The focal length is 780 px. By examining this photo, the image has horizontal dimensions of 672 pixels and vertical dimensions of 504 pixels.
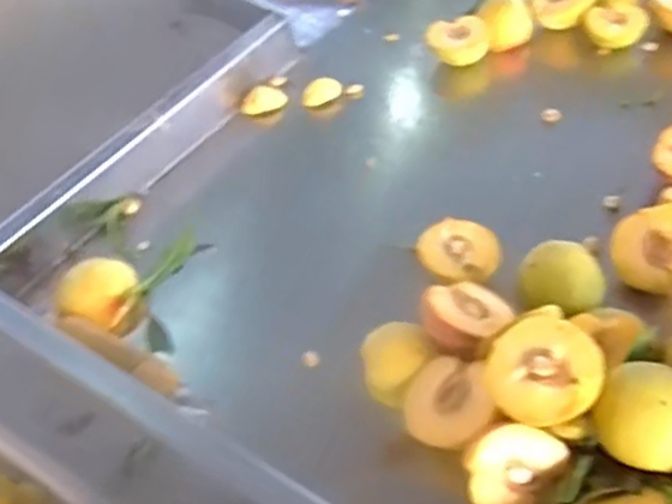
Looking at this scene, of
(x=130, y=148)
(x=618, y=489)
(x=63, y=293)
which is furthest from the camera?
(x=130, y=148)

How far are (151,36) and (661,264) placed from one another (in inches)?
67.70

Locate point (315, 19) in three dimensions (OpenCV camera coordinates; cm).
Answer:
(-2.5, -27.8, 93.7)

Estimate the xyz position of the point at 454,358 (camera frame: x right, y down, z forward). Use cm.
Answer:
(8.0, 7.1, 52.2)

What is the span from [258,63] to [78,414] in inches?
22.04

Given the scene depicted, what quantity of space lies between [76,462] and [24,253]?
50.0cm

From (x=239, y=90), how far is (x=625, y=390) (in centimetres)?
49.9

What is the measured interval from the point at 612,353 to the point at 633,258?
0.118 m

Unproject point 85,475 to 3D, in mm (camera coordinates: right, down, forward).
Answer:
(-332, 298, 1058)

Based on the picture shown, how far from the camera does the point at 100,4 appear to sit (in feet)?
6.600

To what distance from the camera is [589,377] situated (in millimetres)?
455

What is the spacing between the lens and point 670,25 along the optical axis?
0.763 metres

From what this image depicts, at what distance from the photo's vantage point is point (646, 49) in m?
0.769

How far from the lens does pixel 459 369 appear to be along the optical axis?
1.689ft

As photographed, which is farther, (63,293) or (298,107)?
(298,107)

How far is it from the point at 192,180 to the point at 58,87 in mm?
1463

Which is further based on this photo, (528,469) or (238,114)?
(238,114)

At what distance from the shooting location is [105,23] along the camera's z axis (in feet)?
6.621

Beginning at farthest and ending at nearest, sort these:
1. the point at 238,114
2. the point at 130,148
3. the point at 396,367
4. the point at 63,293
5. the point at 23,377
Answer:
1. the point at 23,377
2. the point at 238,114
3. the point at 130,148
4. the point at 63,293
5. the point at 396,367

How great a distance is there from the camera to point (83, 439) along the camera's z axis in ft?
3.504

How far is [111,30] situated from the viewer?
79.63 inches

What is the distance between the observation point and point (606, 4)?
775 millimetres

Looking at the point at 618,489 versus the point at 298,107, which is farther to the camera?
the point at 298,107
